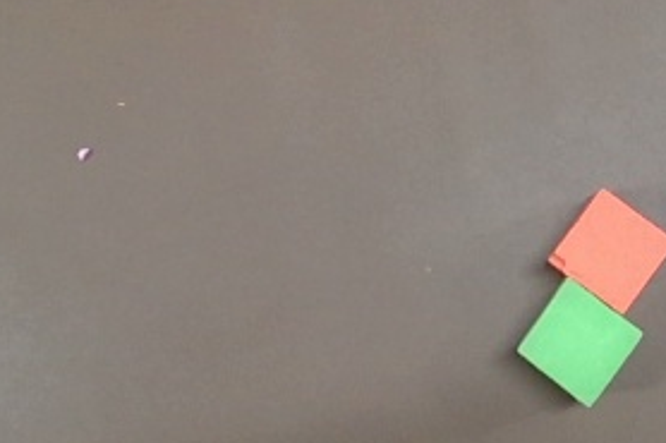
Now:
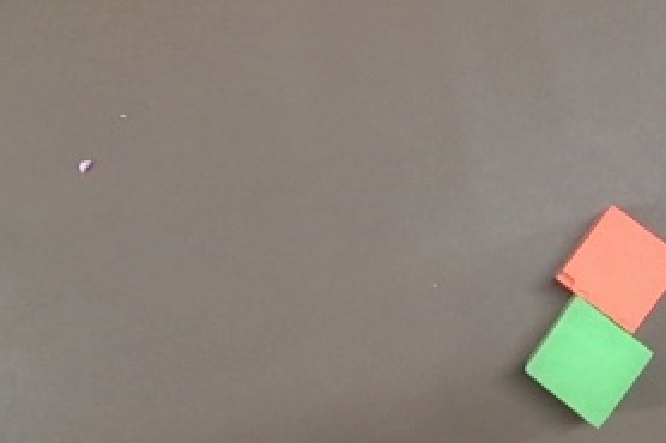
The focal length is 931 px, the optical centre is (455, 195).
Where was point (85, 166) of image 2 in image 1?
[83, 154]
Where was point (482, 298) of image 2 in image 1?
[476, 281]
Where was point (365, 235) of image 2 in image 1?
[360, 221]
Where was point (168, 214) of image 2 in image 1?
[166, 200]
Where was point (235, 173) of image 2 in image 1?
[232, 160]
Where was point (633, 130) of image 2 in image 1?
[624, 115]
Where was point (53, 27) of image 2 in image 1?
[51, 17]
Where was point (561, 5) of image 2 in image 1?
out of view
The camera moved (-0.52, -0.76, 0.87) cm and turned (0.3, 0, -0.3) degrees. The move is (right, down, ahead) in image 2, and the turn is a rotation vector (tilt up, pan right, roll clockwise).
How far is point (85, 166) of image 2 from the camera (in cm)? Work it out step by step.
In image 1: (83, 154)
Lens distortion: small
Without the rotation = (83, 154) rotated by (-0.3, 0, 0.3) degrees = (83, 157)
Disparity in y = 157 − 166 = -9 px, too small to triangulate
Depth ≈ 68.1 cm
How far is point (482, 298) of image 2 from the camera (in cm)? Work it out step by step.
In image 1: (476, 281)
Lens distortion: small
Without the rotation = (476, 281) rotated by (-0.3, 0, 0.3) degrees = (476, 286)
Disparity in y = 286 − 298 = -12 px
Pixels from centre = 286 − 195 = 91 px
Depth = (focal length × move down − pixels from centre × move ahead) / disparity = (931 × (-0.76) − 91 × 0.87) / (-12) = (-707.56 − 79.17) / (-12) = -786.73 / (-12) = 65.6 cm
